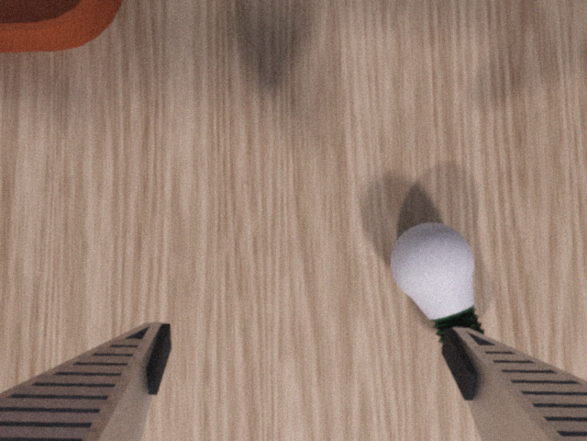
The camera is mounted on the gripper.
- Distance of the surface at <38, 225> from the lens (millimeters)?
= 229
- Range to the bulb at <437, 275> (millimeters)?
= 197
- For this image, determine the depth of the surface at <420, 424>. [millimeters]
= 220
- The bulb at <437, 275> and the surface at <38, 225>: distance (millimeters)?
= 159
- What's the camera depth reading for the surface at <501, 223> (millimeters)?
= 227
